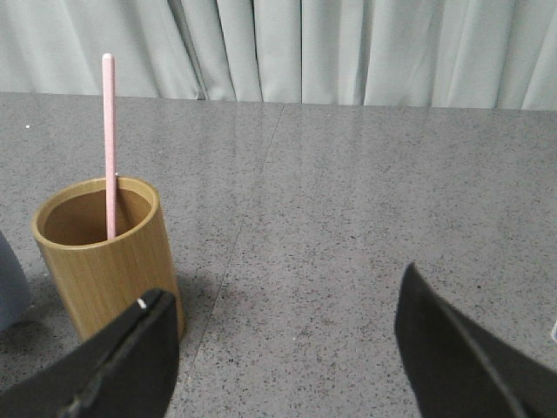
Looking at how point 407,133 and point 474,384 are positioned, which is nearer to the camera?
point 474,384

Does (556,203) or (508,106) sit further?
(508,106)

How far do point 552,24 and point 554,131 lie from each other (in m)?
0.156

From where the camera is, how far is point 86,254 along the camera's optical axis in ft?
0.859

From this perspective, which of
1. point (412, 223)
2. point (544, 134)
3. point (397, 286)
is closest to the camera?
point (397, 286)

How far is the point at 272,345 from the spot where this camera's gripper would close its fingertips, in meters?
0.250

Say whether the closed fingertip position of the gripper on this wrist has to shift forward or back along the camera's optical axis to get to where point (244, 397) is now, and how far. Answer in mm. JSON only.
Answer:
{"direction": "forward", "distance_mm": 198}

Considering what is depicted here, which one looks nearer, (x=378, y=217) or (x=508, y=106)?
(x=378, y=217)

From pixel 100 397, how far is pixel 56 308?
14.26 inches

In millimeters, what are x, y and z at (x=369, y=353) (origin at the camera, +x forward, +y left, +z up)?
(343, -75, -123)

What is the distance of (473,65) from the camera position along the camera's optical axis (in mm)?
676

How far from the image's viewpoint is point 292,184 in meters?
0.547

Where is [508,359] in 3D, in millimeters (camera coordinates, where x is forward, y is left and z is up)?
(76, -41, -28)

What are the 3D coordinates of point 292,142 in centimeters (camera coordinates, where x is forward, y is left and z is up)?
(64.3, -2.6, 8.5)

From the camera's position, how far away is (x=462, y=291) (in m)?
0.393

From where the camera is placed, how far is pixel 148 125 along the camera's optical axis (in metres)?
0.701

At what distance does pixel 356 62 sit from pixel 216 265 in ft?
1.474

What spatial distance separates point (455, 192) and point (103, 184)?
40.3 centimetres

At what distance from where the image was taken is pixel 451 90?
0.707 m

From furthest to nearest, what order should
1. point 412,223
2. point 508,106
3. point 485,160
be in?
point 508,106 > point 485,160 > point 412,223

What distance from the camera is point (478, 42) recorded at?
2.144ft

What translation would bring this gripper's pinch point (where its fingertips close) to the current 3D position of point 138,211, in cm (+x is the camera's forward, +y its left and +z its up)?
(20.8, 10.6, 2.3)

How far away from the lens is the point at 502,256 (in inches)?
16.91

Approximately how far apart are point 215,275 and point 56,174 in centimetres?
30.6

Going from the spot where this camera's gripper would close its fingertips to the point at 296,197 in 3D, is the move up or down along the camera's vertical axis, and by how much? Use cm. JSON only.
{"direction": "up", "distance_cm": 3.4}

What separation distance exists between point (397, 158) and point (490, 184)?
12.1 cm

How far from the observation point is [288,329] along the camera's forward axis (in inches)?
14.32
